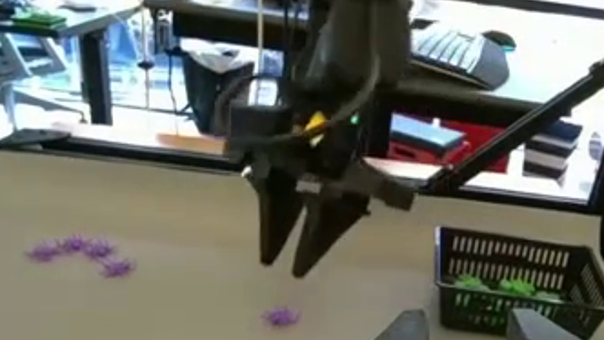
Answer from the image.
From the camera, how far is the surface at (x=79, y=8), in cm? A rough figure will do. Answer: 230 cm
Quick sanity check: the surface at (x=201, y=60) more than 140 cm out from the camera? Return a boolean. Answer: true
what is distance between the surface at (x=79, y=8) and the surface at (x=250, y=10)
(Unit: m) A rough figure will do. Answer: 1.40 m
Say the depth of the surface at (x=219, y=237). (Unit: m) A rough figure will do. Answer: 0.63 m
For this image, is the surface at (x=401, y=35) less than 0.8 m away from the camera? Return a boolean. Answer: true
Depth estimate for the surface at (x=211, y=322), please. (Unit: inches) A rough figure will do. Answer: 19 in
